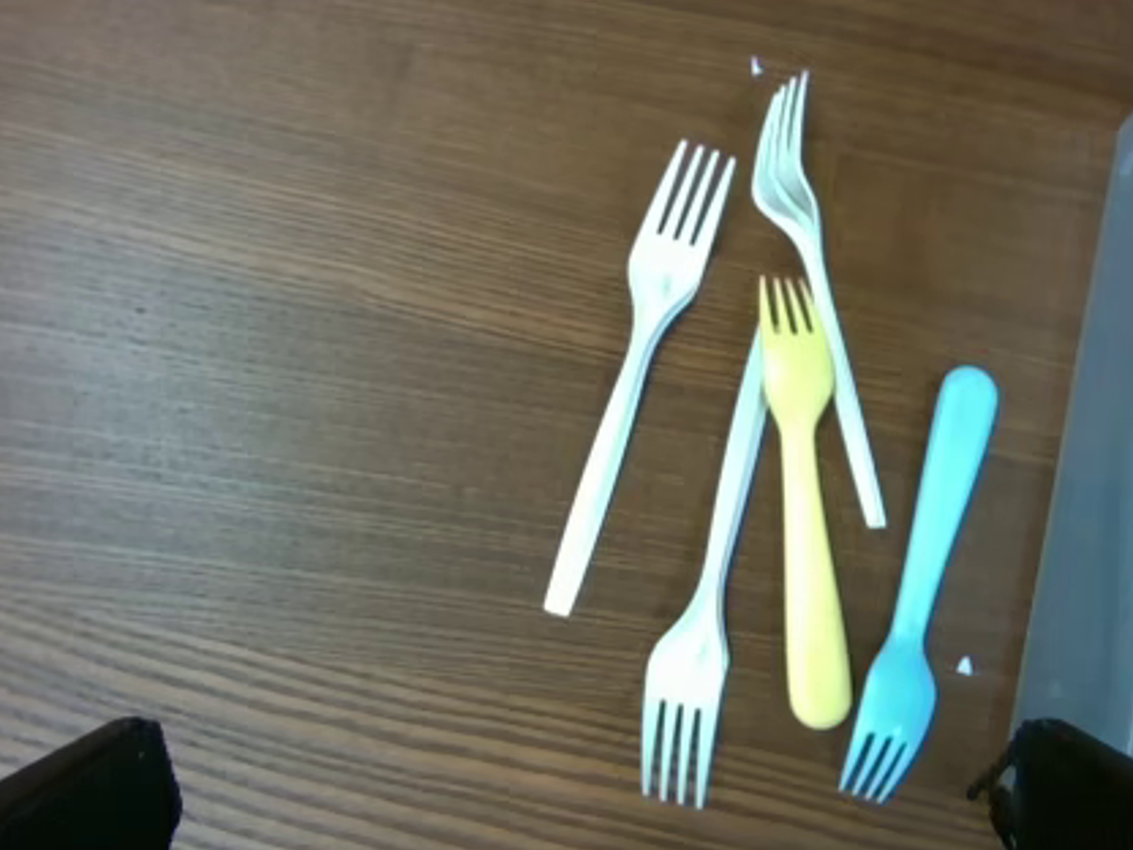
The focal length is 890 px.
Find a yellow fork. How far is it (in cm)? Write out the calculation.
Pixel: (793, 339)
Opposite edges: (792, 282), (818, 728)
Apparent span = √((818 - 792)² + (728 - 282)²) = 447 px
True span ≈ 15.6 cm
Depth = focal length · true span / apparent span = 890 · 15.6 / 447 = 31.1 cm
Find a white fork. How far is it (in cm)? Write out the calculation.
Pixel: (671, 246)
Opposite edges: (551, 612), (706, 147)
Apparent span = √((706 - 551)² + (612 - 147)²) = 490 px
True span ≈ 17.8 cm
Depth = focal length · true span / apparent span = 890 · 17.8 / 490 = 32.3 cm
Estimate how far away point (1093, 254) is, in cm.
33.4
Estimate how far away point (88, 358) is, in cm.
29.9
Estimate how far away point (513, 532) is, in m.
0.302
